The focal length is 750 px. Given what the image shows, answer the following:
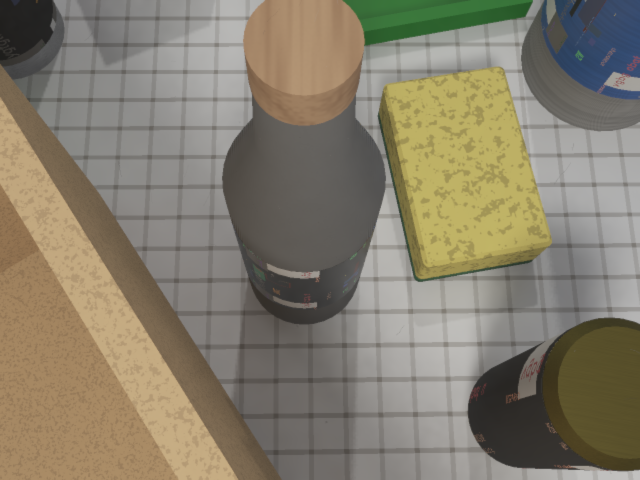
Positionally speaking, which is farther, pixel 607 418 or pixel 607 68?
pixel 607 68

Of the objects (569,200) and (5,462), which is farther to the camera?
(569,200)

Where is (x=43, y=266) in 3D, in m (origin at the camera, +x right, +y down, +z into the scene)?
(-0.148, 0.014, 0.401)

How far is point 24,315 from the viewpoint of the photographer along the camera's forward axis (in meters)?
0.394

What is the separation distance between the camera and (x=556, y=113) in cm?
43.3

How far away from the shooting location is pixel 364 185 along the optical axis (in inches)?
9.96

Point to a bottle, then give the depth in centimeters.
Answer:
(304, 161), 22.0 centimeters

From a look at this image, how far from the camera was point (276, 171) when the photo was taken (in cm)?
23.2

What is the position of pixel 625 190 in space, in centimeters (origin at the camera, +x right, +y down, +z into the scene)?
(17.3, -2.8, 42.3)

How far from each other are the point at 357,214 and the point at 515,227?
0.147 metres

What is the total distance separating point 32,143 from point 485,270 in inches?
10.64

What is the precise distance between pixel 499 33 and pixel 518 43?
13 millimetres

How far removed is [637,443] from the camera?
254 mm

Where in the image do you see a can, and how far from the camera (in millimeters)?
(565, 401), 257 millimeters

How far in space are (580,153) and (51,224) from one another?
0.331 metres

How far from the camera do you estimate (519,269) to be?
0.409m

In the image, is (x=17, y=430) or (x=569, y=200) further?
(x=569, y=200)

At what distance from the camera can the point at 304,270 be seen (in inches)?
11.23

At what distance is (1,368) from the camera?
1.265ft
